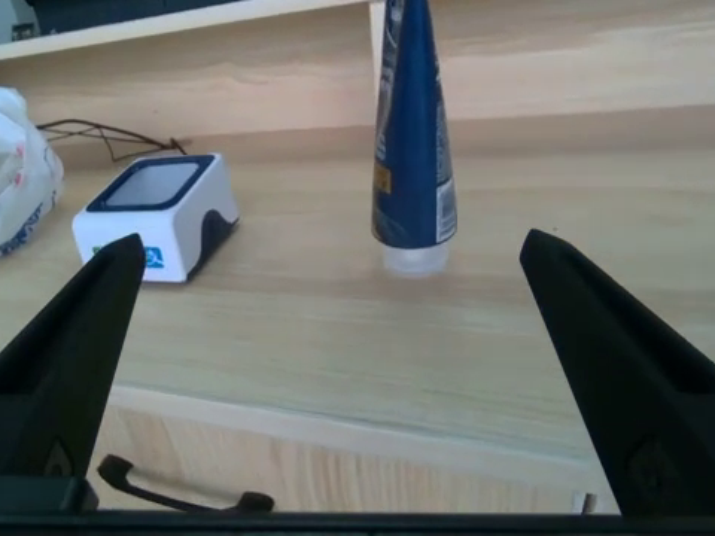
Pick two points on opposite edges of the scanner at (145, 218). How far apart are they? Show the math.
True span ≈ 13.7 cm
Edges: (73, 218), (239, 218)
Apparent span = 239 − 73 = 166 px
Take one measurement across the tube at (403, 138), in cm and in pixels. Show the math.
True span ≈ 4.3 cm
Edges: (374, 138), (449, 138)
Apparent span = 449 − 374 = 75 px
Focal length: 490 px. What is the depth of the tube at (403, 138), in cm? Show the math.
Distance = focal length × true span ÷ apparent span = 490 × 4.3 ÷ 75 = 28.1 cm
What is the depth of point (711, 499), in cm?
6.5
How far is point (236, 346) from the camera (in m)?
0.31
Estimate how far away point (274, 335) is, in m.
0.31
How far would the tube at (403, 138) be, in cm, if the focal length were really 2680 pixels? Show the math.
Distance = focal length × true span ÷ apparent span = 2680 × 4.3 ÷ 75 = 153.7 cm
